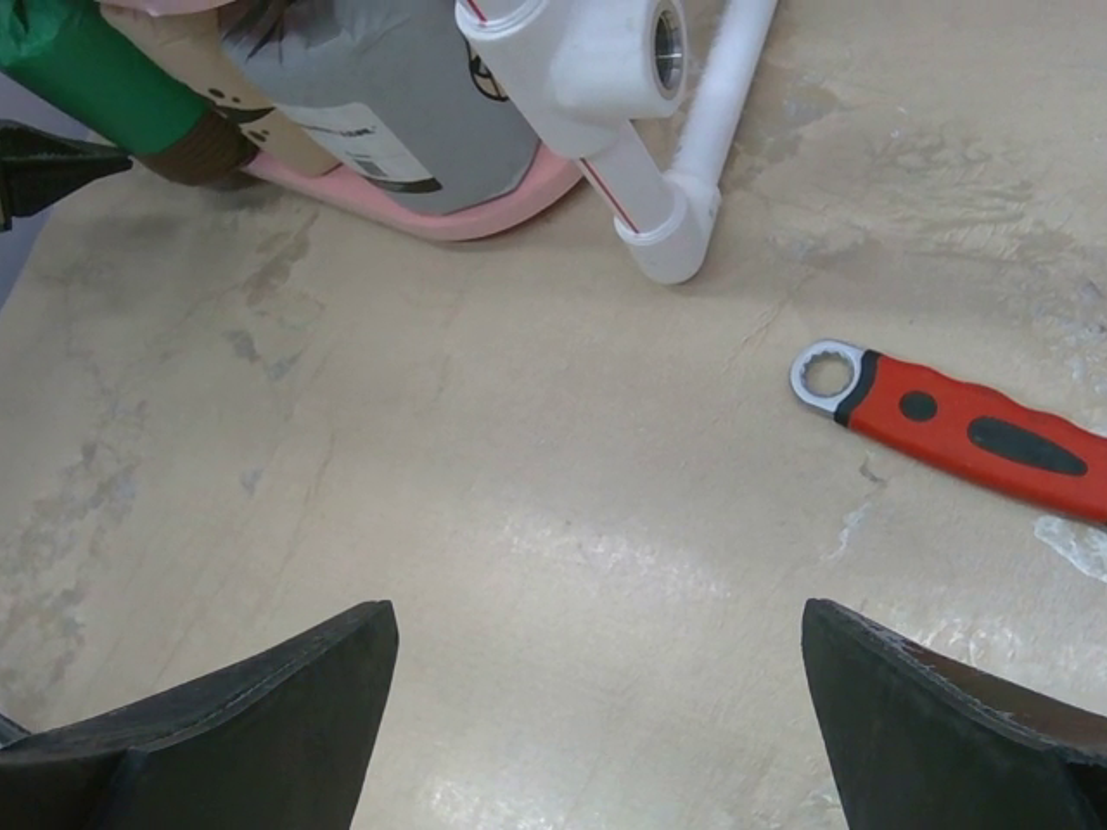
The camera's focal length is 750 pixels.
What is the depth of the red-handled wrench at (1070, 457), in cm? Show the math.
Physical size: about 3.1 cm
Opposite edges: (1051, 508), (1081, 429)
Apparent size = sqrt((1081 - 1051)^2 + (508 - 429)^2) = 85 px
Depth = focal length * physical size / apparent size = 750 * 3.1 / 85 = 27.4 cm
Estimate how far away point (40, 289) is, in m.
0.586
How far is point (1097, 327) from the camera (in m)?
0.292
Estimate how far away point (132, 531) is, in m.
0.464
